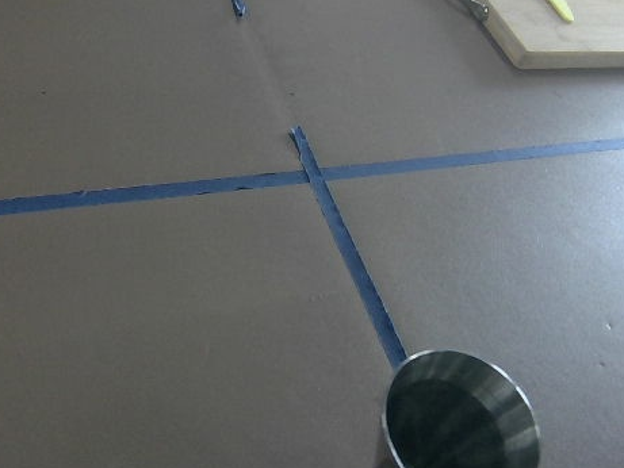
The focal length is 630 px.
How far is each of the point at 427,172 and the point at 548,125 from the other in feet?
0.427

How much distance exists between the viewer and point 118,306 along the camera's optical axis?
0.981 ft

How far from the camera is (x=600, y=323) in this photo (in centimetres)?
37.0

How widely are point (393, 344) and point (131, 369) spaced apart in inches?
5.14

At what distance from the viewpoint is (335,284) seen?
1.112ft

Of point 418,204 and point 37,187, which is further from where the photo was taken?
point 418,204

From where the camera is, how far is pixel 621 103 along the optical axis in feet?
1.712

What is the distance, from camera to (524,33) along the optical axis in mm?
516

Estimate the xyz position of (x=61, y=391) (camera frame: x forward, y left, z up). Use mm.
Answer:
(268, 108, -68)

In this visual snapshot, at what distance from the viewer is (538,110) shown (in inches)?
19.09

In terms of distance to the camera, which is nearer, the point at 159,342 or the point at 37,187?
the point at 159,342

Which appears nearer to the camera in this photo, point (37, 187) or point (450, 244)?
point (37, 187)

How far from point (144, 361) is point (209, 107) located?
0.177m

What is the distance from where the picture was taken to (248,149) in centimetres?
38.3

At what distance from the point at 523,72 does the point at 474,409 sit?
1.278ft

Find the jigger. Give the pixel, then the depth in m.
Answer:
(456, 452), 0.192 m

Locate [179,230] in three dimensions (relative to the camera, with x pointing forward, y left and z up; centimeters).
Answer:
(33.5, 7.1, 0.2)

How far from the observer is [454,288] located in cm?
35.8
